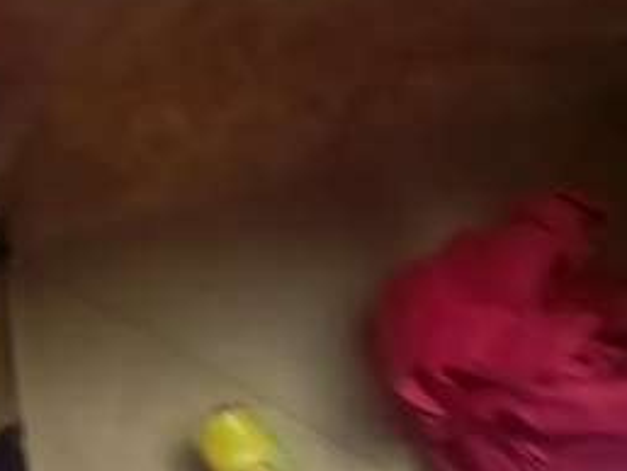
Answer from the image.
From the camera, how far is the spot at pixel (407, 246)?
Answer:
7.3 in
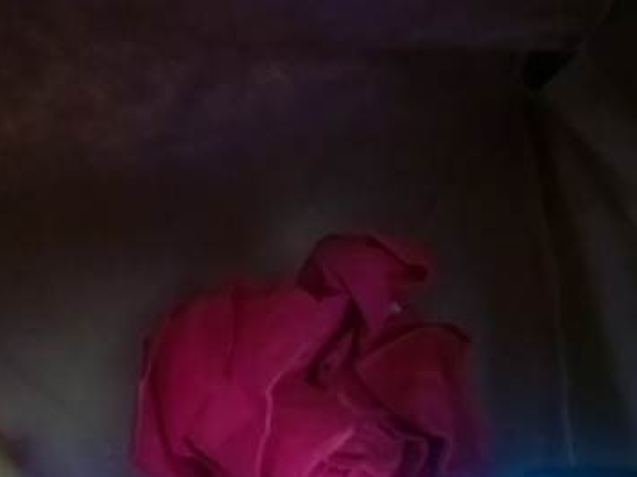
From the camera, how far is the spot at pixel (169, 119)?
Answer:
4.8 in
